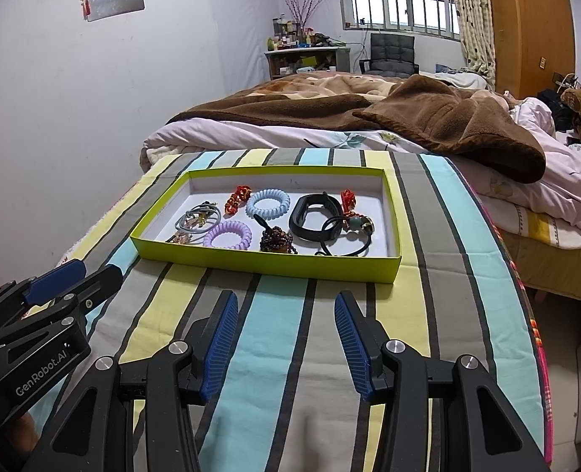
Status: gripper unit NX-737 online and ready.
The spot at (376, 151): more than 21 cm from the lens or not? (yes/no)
Yes
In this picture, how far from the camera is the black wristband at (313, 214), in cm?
Around 29.5 cm
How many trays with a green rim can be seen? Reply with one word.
One
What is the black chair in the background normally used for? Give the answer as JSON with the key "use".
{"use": "sitting"}
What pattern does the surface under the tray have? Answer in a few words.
Colourful stripes
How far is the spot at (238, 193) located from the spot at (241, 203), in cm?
Around 1.5 cm
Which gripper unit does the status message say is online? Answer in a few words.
NX-737
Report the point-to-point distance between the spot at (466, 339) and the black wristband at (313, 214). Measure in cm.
Around 20.8 cm
